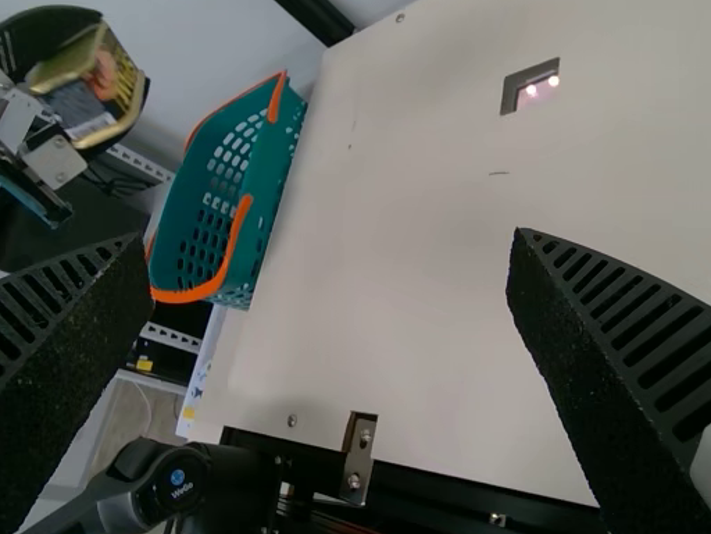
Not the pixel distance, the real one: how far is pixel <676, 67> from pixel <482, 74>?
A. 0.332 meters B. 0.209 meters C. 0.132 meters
B
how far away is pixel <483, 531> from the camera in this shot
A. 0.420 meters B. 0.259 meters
A
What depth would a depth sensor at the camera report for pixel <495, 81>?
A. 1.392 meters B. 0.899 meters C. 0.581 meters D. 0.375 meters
C
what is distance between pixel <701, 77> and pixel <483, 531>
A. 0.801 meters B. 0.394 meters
B
